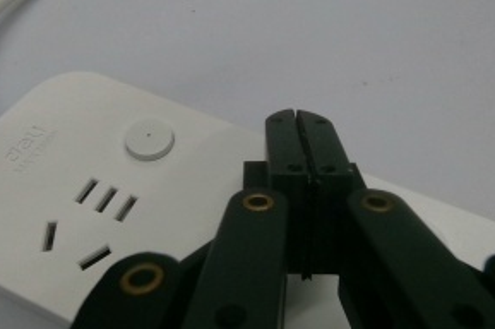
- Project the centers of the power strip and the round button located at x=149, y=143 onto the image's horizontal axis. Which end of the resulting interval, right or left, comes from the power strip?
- Left.
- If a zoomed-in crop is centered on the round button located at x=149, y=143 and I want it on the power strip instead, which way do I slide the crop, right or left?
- Left.
